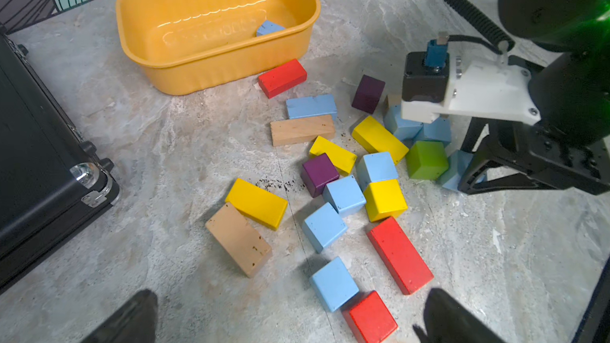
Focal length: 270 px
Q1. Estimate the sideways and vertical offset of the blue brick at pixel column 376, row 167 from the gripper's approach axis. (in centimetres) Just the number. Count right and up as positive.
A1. (8.9, -5.8)

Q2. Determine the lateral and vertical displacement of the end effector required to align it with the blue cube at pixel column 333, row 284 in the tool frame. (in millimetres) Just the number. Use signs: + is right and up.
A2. (36, -112)

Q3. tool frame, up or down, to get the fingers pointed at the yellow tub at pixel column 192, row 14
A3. up

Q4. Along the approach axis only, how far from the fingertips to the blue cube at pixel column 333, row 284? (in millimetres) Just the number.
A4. 89

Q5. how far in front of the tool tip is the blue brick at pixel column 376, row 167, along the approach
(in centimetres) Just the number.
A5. 17.6

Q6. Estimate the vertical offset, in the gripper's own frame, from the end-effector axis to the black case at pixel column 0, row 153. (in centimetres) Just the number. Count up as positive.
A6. -2.4

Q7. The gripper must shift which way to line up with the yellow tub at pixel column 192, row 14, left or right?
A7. left

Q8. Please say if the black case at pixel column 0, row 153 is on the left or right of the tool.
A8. left

